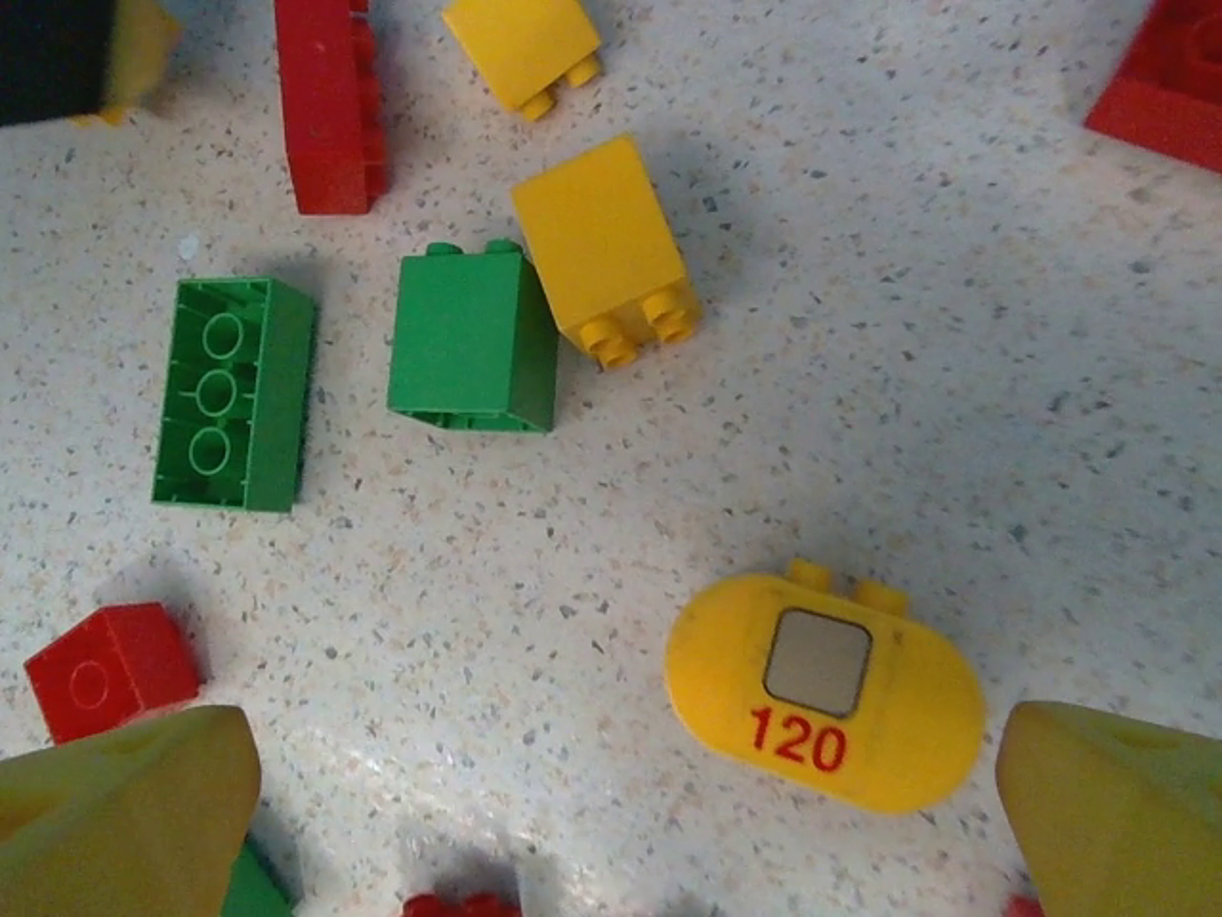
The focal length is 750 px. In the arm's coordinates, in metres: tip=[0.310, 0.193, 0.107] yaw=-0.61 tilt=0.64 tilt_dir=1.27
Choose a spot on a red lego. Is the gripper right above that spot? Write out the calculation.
Red lego: pixel (121, 667)
Where the gripper would land: (693, 678)
Gap right in the image ≈ -0.156 m
Gap up in the image ≈ -0.003 m
Image right, in the arm's axes = (cos(yaw), sin(yaw)) = (cos(-0.61), sin(-0.61)) = (0.820, -0.573)
Image up, in the arm's axes = (-sin(yaw), cos(yaw)) = (0.573, 0.820)
Move = gap right * image right + gap up * image up = -0.156 * (0.820, -0.573) + (-0.003) * (0.573, 0.820) = (-0.130, 0.087) m
Goal = tip + move = (0.310, 0.193) + (-0.130, 0.087) = (0.180, 0.280) m
Length of the move = sqrt((-0.130)^2 + 0.087^2) = 0.156 m
Lined up (within 0.02 m)? 0.156 >= 0.02, so no
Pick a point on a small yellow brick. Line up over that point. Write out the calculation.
Small yellow brick: pixel (608, 262)
Where the gripper would land: (693, 678)
Gap right in the image ≈ -0.016 m
Gap up in the image ≈ 0.091 m
Image right, in the arm's axes = (cos(yaw), sin(yaw)) = (cos(-0.61), sin(-0.61)) = (0.820, -0.573)
Image up, in the arm's axes = (-sin(yaw), cos(yaw)) = (0.573, 0.820)
Move = gap right * image right + gap up * image up = -0.016 * (0.820, -0.573) + 0.091 * (0.573, 0.820) = (0.039, 0.084) m
Goal = tip + move = (0.310, 0.193) + (0.039, 0.084) = (0.349, 0.277) m
Length of the move = sqrt(0.039^2 + 0.084^2) = 0.093 m
Lined up to begin with (within 0.02 m)? 0.093 >= 0.02, so no
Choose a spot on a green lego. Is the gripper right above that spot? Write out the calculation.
Green lego: pixel (472, 354)
Where the gripper would land: (693, 678)
Gap right in the image ≈ -0.049 m
Gap up in the image ≈ 0.072 m
Image right, in the arm's axes = (cos(yaw), sin(yaw)) = (cos(-0.61), sin(-0.61)) = (0.820, -0.573)
Image up, in the arm's axes = (-sin(yaw), cos(yaw)) = (0.573, 0.820)
Move = gap right * image right + gap up * image up = -0.049 * (0.820, -0.573) + 0.072 * (0.573, 0.820) = (0.001, 0.087) m
Goal = tip + move = (0.310, 0.193) + (0.001, 0.087) = (0.311, 0.280) m
Length of the move = sqrt(0.001^2 + 0.087^2) = 0.087 m
Lined up (within 0.02 m)? 0.087 >= 0.02, so no
